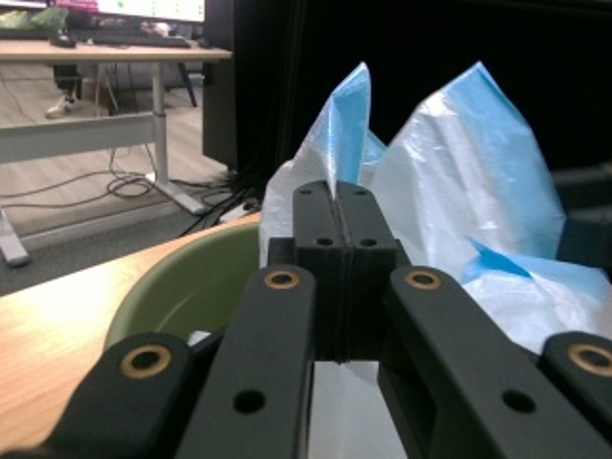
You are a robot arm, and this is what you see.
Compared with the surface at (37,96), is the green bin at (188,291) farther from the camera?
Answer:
no
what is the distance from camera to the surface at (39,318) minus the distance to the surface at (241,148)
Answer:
about -4.8 feet
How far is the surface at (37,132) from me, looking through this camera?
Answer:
about 5.4 feet
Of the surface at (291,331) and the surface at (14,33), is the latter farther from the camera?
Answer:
yes
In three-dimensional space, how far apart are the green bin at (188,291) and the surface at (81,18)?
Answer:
about 5.8 feet
